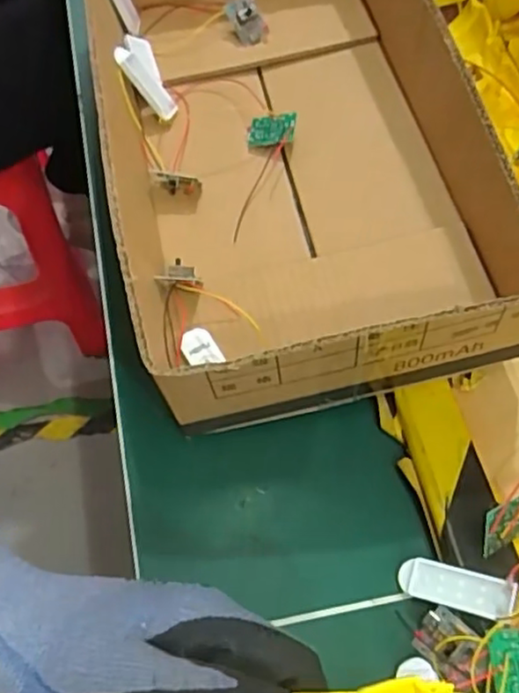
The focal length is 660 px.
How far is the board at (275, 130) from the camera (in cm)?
48.5
